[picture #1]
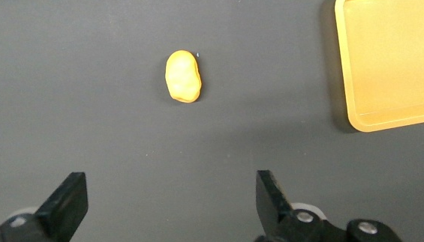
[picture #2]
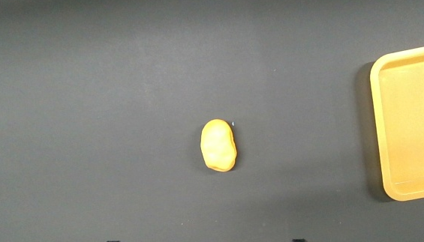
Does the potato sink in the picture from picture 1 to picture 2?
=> yes
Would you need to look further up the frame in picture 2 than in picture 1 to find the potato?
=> no
